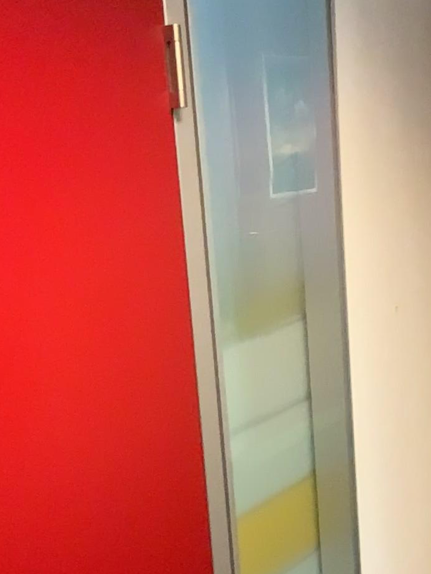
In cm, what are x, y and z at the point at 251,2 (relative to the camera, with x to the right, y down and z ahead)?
(7, -53, 193)

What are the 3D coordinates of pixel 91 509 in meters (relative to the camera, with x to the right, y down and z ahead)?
(-0.18, 0.32, 1.45)

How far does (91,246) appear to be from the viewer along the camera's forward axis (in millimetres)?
1441

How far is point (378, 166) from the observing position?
7.08ft

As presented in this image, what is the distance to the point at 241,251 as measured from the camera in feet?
6.34

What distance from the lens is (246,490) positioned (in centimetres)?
198

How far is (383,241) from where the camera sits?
7.15ft

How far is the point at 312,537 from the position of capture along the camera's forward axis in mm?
2159

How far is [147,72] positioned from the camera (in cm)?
153

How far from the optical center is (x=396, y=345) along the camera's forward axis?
7.35 feet

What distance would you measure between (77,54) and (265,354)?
813mm

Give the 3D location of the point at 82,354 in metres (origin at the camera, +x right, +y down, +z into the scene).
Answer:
(-0.19, 0.10, 1.43)

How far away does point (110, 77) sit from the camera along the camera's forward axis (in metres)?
1.46
